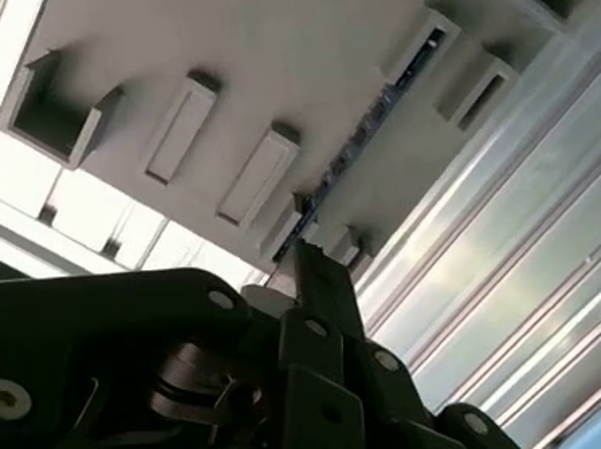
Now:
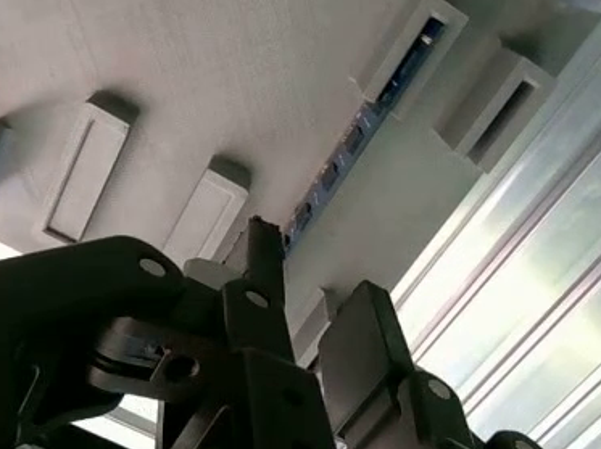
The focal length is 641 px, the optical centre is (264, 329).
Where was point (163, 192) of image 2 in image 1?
[233, 147]
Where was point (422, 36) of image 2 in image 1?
[429, 40]
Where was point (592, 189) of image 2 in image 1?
[545, 156]
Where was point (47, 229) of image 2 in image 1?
[146, 172]
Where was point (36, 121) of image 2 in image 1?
[144, 90]
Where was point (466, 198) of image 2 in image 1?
[454, 160]
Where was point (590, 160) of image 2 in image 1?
[545, 134]
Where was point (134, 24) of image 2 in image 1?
[224, 23]
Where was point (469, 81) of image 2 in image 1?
[460, 73]
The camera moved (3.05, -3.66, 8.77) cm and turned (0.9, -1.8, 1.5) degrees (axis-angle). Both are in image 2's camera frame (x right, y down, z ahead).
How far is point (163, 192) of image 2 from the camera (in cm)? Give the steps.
In image 1: (233, 147)
Lens distortion: small
With the camera's turn undone = (233, 147) rotated by (-0.9, 1.8, -1.5) degrees = (249, 159)
Shift in x = 249 − 163 = 86 px
Pixels from centre = 249 − 264 = -15 px
Depth = (focal length × move right − pixels from centre × move ahead) / shift = (641 × 3.05 − (-15) × 8.77) / 86 = (1955.05 − (-131.55)) / 86 = 2086.6 / 86 = 24.3 cm
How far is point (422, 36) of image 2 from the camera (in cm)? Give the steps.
In image 1: (429, 40)
Lens distortion: small
With the camera's turn undone = (429, 40) rotated by (-0.9, 1.8, -1.5) degrees = (442, 45)
Shift in x = 442 − 422 = 20 px
Pixels from centre = 442 − 264 = 178 px
Depth = (focal length × move right − pixels from centre × move ahead) / shift = (641 × 3.05 − 178 × 8.77) / 20 = (1955.05 − 1561.06) / 20 = 393.99 / 20 = 19.7 cm
